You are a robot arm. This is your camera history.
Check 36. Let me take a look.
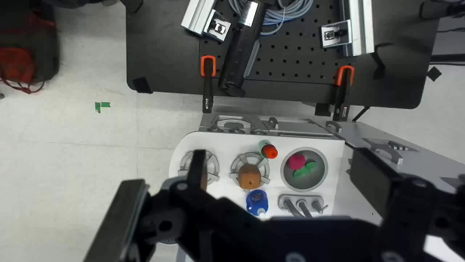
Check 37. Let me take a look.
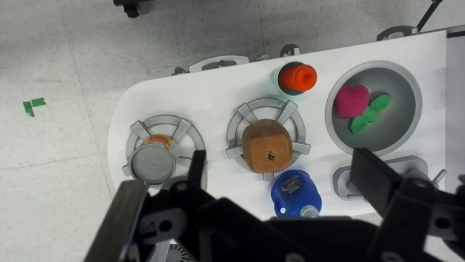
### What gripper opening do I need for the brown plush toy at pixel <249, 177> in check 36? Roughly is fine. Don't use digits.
Three inches

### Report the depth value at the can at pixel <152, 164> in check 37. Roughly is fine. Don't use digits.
Fifteen inches

